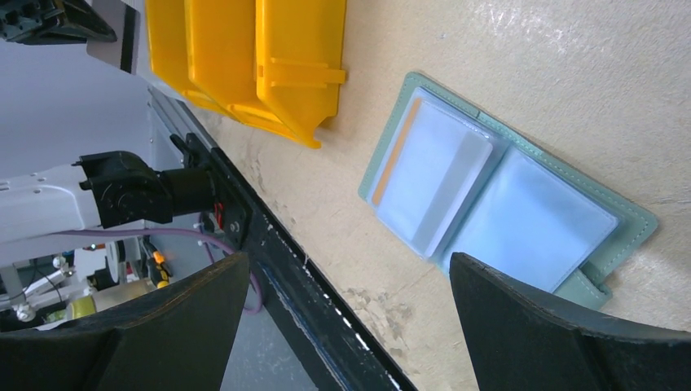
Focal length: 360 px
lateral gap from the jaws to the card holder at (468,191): 7 cm to the right
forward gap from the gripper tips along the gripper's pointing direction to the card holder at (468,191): 7 cm
